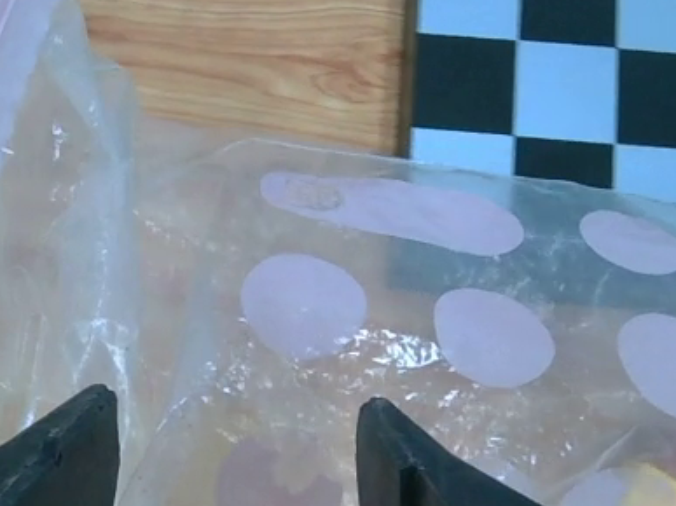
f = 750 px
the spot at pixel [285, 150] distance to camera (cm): 29
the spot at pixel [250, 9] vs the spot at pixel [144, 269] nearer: spot at pixel [144, 269]
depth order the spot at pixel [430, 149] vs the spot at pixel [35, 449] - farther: spot at pixel [430, 149]
